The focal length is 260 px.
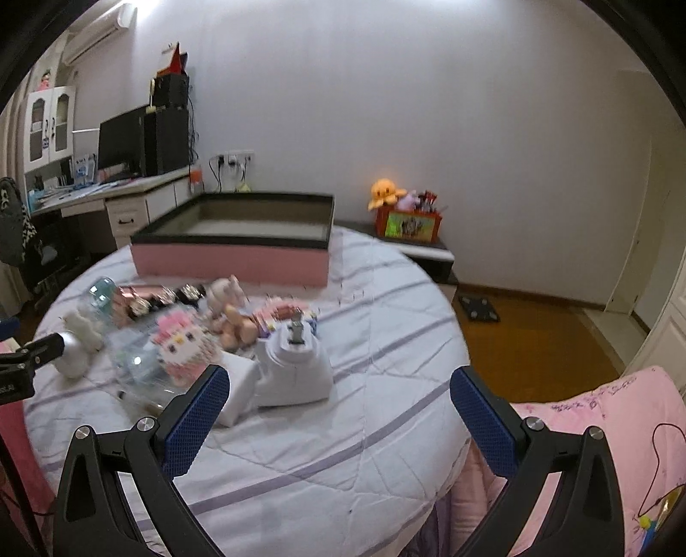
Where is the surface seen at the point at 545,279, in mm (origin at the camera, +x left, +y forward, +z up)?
(-1645, 1619, 107)

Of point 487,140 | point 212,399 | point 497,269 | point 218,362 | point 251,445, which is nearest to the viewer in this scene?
point 212,399

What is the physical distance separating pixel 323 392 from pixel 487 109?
166.1cm

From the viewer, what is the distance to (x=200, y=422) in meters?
0.078

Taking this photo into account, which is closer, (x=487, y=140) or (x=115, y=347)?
(x=115, y=347)

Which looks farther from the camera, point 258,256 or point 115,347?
point 258,256

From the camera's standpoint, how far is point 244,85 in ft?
3.407

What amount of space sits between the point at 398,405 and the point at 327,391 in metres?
0.052

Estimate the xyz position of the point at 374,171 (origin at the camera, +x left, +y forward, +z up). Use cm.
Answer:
(-19.7, 131.4, 65.9)

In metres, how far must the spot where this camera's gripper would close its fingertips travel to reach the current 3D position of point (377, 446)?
0.067

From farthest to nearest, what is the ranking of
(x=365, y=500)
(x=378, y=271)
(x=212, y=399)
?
(x=378, y=271), (x=365, y=500), (x=212, y=399)

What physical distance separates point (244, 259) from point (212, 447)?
0.204 m

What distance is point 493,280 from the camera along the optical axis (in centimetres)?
165.3

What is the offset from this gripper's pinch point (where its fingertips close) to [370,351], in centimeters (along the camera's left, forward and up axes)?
(-2.6, 9.0, -1.2)

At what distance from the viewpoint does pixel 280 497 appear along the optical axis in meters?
0.111

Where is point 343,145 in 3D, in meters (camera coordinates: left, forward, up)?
(-0.032, 1.239, 0.781)

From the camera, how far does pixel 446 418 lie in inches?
6.47

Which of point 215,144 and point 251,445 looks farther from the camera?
point 215,144

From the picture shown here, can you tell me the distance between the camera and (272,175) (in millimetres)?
1333

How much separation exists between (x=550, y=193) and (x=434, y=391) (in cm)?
190.1

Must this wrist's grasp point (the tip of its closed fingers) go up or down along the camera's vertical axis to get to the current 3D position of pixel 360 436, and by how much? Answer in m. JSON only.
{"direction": "down", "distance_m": 0.055}

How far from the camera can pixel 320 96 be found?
109.2 centimetres

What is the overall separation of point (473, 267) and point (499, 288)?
0.317 meters

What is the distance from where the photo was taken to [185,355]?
0.477ft

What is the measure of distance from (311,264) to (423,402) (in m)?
0.181

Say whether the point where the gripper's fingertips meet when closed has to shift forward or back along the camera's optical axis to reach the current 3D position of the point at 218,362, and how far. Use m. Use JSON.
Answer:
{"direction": "forward", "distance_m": 0.036}

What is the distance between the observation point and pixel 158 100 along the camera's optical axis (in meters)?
0.819
